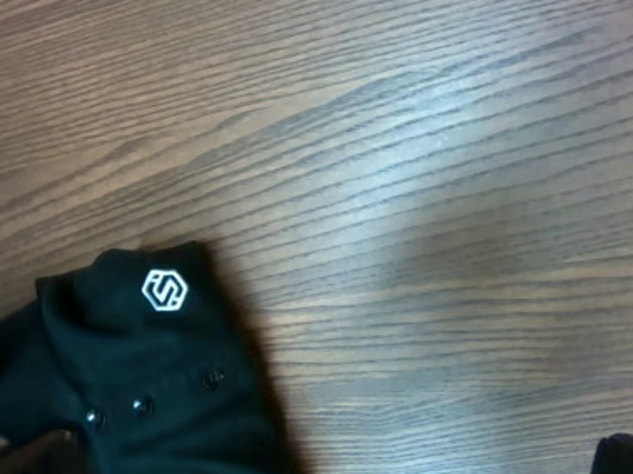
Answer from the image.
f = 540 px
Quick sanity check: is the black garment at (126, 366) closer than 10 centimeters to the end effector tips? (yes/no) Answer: no
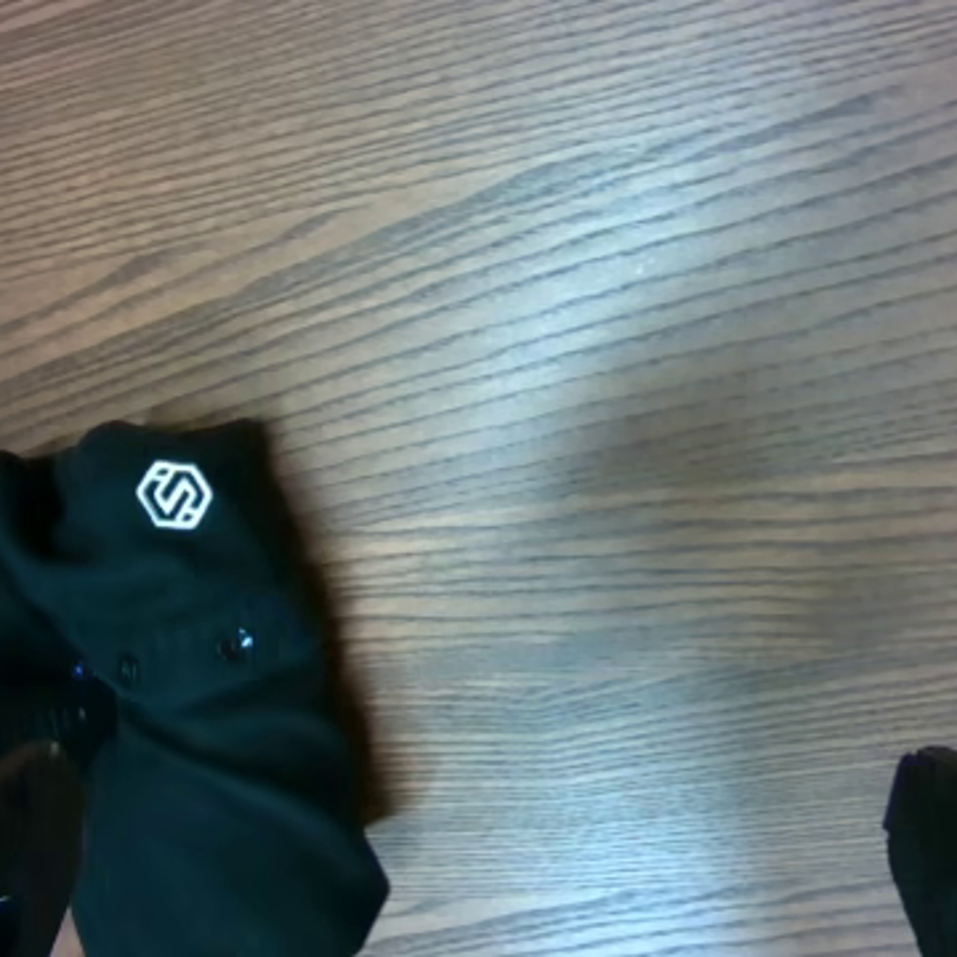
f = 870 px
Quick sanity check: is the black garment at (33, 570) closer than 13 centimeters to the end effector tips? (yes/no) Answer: no
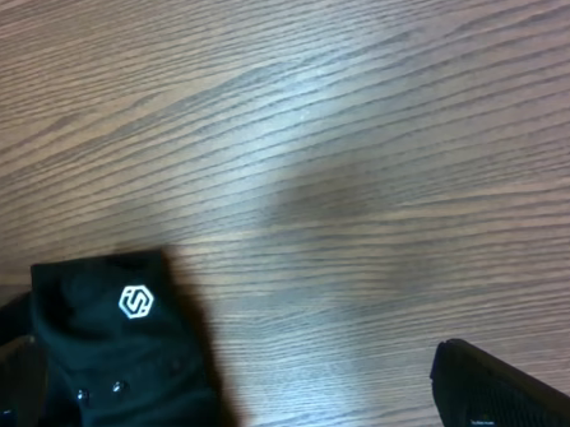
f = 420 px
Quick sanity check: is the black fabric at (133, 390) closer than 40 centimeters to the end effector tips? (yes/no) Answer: yes
